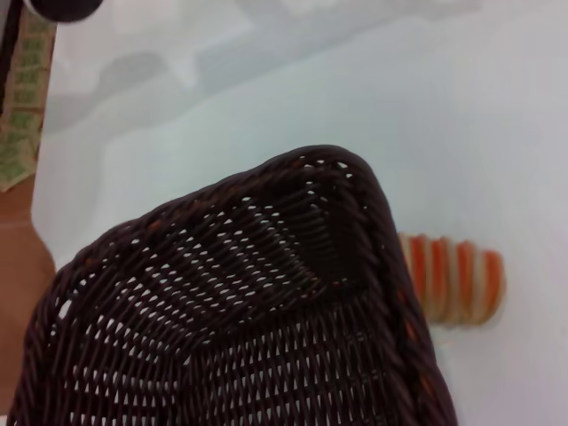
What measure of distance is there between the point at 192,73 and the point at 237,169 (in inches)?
4.72

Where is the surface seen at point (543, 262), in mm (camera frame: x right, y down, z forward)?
(159, 30, 340)

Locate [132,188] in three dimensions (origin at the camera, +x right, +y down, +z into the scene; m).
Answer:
(-0.140, -0.023, 0.481)

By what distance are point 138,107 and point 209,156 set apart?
10.5 centimetres

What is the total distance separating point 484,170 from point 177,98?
282 millimetres

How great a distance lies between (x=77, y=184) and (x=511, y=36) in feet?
1.28

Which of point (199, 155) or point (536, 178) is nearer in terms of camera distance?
point (536, 178)

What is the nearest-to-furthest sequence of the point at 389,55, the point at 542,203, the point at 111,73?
1. the point at 542,203
2. the point at 389,55
3. the point at 111,73

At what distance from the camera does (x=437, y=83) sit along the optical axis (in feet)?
1.35

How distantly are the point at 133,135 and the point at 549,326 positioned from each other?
37.8cm

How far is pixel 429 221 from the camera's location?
37.3 centimetres

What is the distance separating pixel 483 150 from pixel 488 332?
127mm

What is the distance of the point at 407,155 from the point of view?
399 millimetres

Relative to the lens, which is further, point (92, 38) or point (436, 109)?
point (92, 38)

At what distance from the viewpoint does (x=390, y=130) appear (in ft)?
1.35

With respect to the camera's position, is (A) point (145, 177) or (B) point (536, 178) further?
(A) point (145, 177)

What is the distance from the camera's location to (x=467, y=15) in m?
0.43

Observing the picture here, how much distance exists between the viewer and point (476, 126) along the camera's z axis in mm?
389

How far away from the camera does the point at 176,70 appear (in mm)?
516

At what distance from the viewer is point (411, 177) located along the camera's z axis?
0.39 m

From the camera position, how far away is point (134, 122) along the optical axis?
0.51 meters

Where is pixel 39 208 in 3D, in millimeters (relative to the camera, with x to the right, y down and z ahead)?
(-236, -6, 510)

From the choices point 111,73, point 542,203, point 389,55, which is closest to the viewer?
point 542,203
